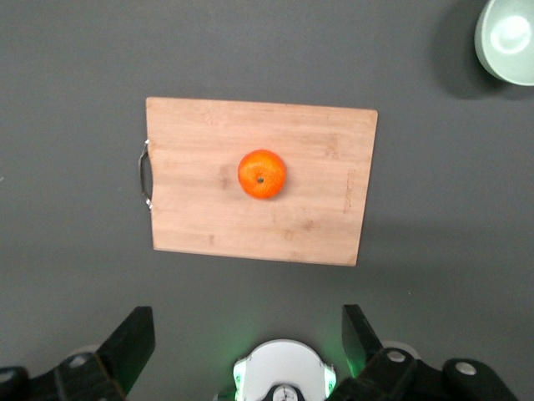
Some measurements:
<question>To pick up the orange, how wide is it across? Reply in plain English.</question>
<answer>0.064 metres</answer>
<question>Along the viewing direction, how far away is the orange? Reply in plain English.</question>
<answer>The camera is 0.428 metres from the orange.</answer>
